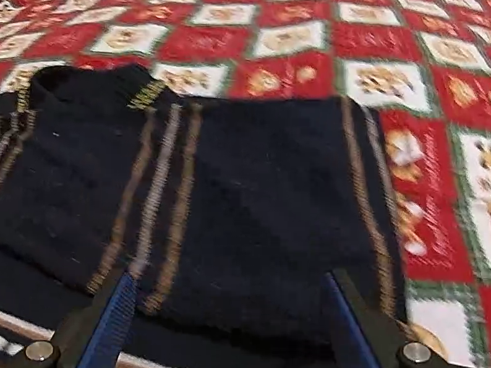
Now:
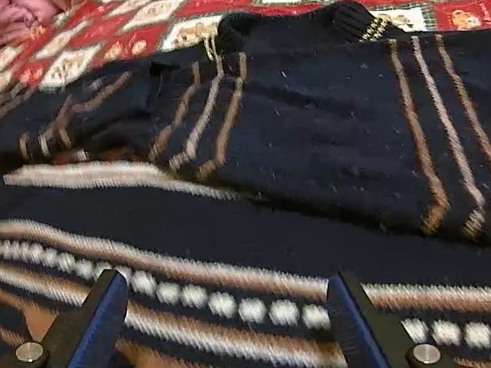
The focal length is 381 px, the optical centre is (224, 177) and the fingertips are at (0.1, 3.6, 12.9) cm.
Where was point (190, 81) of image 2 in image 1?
out of view
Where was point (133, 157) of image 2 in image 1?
out of view
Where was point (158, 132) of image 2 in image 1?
out of view
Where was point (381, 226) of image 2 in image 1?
[58, 281]
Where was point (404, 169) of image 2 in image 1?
[95, 237]
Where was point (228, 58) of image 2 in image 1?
[21, 115]
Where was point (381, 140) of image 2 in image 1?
[92, 208]
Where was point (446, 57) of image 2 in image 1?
[195, 128]
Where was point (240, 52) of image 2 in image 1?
[32, 109]
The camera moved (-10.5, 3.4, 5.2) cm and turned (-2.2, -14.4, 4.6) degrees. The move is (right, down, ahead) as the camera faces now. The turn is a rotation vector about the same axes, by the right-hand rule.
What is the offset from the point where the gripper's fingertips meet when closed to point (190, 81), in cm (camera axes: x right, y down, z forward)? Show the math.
Match in image 1: out of view, so can't triangulate
Depth: about 27.5 cm
Right of the camera: about -2.5 cm
Down from the camera: about -7.1 cm
From the fingertips = (right, down, depth) - fingertips = (-2.5, -7.1, 27.5) - (0.1, 3.6, 12.9) = (-2.6, -10.7, 14.6) cm
Between the fingers? no
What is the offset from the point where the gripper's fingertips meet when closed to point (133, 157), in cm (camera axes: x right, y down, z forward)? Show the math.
Match in image 1: out of view, so can't triangulate
Depth: about 24.4 cm
Right of the camera: about -6.0 cm
Down from the camera: about -1.3 cm
From the fingertips = (right, down, depth) - fingertips = (-6.0, -1.3, 24.4) - (0.1, 3.6, 12.9) = (-6.1, -4.9, 11.5) cm
Between the fingers? no
